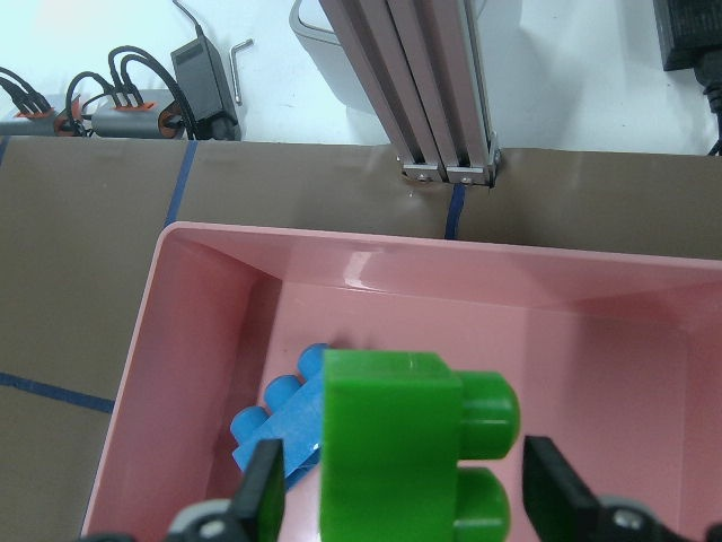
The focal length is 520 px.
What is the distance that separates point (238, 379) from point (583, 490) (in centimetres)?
31.9

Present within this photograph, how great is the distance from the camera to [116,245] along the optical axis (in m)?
0.473

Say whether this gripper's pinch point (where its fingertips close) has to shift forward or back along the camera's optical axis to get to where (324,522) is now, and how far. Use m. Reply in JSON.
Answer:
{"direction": "back", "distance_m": 0.021}

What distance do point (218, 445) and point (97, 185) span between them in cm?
27.9

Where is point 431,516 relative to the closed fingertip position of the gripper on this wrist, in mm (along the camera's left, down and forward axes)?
(-6, 8, -21)

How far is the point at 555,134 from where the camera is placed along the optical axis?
0.444 m

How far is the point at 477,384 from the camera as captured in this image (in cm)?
15.0

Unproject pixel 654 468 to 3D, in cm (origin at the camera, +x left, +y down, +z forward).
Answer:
(-16.9, 11.4, 30.4)

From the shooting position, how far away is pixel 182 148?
0.479 meters

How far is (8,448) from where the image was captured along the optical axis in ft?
1.480

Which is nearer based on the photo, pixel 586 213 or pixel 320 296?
pixel 586 213

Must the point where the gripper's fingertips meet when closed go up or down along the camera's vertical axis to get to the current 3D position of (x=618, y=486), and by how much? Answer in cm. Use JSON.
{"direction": "down", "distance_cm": 6.8}

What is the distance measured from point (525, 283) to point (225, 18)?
0.489m

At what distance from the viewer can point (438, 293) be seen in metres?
0.354

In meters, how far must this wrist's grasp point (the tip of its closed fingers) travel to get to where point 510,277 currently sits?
0.162

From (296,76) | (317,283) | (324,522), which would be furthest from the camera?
(296,76)

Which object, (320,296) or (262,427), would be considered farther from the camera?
(320,296)

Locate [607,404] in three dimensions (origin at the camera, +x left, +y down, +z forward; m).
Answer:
(-0.149, 0.081, 0.319)

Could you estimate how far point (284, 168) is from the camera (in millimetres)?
438

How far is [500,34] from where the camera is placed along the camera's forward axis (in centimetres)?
47.2

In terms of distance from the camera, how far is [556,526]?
10.4 centimetres

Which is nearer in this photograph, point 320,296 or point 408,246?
point 408,246

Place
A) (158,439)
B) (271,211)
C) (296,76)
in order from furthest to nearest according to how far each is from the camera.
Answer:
(296,76) → (271,211) → (158,439)

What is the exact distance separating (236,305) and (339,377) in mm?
277

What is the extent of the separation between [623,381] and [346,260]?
0.605 feet

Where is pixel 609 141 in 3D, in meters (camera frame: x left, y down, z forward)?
(-0.202, -0.106, 0.431)

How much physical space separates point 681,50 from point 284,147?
12.78 inches
